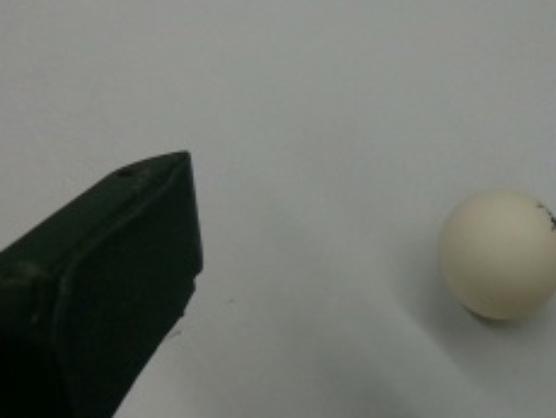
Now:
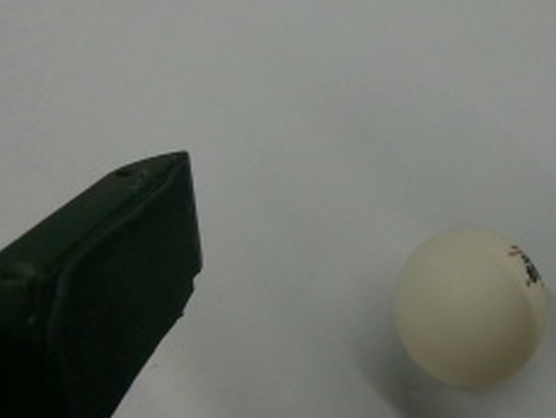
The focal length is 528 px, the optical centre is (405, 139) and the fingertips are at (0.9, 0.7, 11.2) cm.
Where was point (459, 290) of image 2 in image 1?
[498, 231]
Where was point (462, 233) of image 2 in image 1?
[497, 190]
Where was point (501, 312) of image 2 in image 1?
[533, 250]
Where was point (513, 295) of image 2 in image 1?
[542, 236]
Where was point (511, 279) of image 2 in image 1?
[540, 224]
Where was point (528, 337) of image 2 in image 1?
[554, 273]
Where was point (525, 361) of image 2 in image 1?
[548, 299]
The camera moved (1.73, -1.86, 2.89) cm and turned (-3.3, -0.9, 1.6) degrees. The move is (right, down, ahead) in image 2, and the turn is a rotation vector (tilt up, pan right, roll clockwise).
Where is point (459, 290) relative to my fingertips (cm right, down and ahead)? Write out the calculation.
Match in image 1: (498, 231)
Lens distortion: small
Without the rotation = (498, 231) rotated by (3.3, 0.9, -1.6) degrees = (508, 197)
Shift in y = 197 - 290 = -93 px
Pixels from centre = 197 - 139 = 58 px
Depth = (focal length * move down - pixels from centre * move ahead) / shift = (528 * (-1.86) - 58 * 2.89) / (-93) = (-982.08 - 167.62) / (-93) = -1149.7 / (-93) = 12.4 cm
Right of the camera = (x - centre x) * depth / focal length = (459 - 405) * 12.4 / 528 = 1.3 cm
Down from the camera = (y - centre y) * depth / focal length = (290 - 139) * 12.4 / 528 = 3.5 cm
Offset = (right, down, depth) - fingertips = (1.3, 3.5, 12.4) - (0.9, 0.7, 11.2) = (0.4, 2.8, 1.2) cm
Between the fingers? no
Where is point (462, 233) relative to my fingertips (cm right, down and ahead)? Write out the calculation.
Match in image 1: (497, 190)
Lens distortion: small
Without the rotation = (497, 190) rotated by (3.3, 0.9, -1.6) degrees = (506, 157)
Shift in y = 157 - 233 = -76 px
Pixels from centre = 157 - 139 = 18 px
Depth = (focal length * move down - pixels from centre * move ahead) / shift = (528 * (-1.86) - 18 * 2.89) / (-76) = (-982.08 - 52.02) / (-76) = -1034.1 / (-76) = 13.6 cm
Right of the camera = (x - centre x) * depth / focal length = (462 - 405) * 13.6 / 528 = 1.5 cm
Down from the camera = (y - centre y) * depth / focal length = (233 - 139) * 13.6 / 528 = 2.4 cm
Offset = (right, down, depth) - fingertips = (1.5, 2.4, 13.6) - (0.9, 0.7, 11.2) = (0.6, 1.7, 2.4) cm
Between the fingers? no
